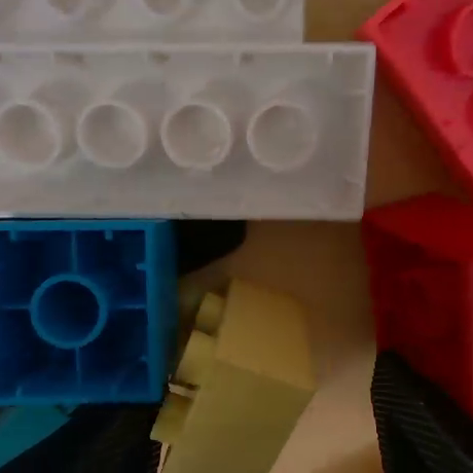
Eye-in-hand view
1. Where in the image can you see the yellow block?
(250, 381)
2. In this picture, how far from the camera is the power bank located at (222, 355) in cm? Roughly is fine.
No power bank in view, so I can't say.
